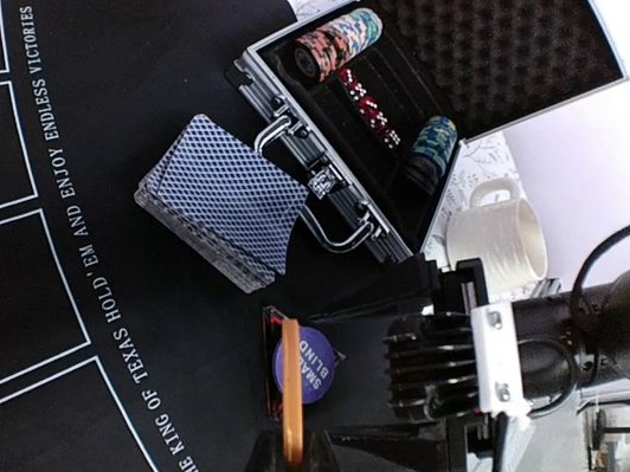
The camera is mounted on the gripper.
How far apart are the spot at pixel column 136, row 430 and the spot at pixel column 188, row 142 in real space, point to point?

151 mm

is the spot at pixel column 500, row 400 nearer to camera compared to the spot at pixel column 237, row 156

yes

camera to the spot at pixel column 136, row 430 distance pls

168 mm

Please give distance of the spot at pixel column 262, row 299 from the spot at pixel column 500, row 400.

155 mm

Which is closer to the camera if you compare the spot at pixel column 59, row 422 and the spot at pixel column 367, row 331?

the spot at pixel column 59, row 422

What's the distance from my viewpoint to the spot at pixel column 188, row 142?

204 mm

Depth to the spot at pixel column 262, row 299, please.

240 mm

